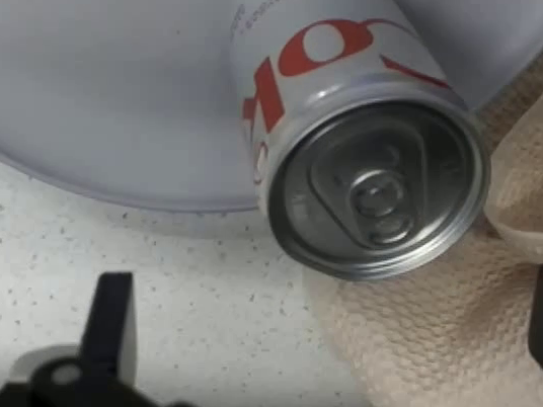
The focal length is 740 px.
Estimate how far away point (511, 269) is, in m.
0.302
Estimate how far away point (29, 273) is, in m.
0.329
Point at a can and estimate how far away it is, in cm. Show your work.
Pixel: (371, 160)
Edge pixels: (245, 140), (450, 88)
Apparent size = sqrt((450 - 245)**2 + (140 - 88)**2) = 211 px
Physical size ~ 5.1 cm
Distance from the camera = focal length * physical size / apparent size = 740 * 5.1 / 211 = 17.9 cm
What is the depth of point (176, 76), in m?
0.271
